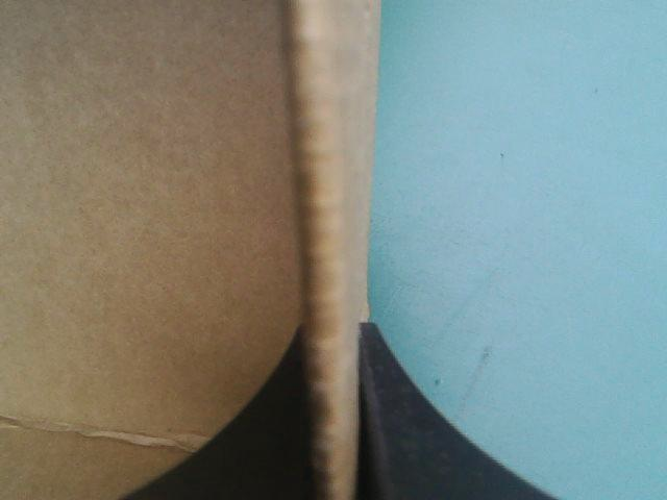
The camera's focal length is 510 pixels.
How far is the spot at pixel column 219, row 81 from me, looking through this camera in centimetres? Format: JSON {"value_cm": 16.4}
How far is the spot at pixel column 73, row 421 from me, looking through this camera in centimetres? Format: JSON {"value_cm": 20.3}
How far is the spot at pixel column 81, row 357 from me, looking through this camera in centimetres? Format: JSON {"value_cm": 19.5}
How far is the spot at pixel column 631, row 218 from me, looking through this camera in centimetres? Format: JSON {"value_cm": 36.3}
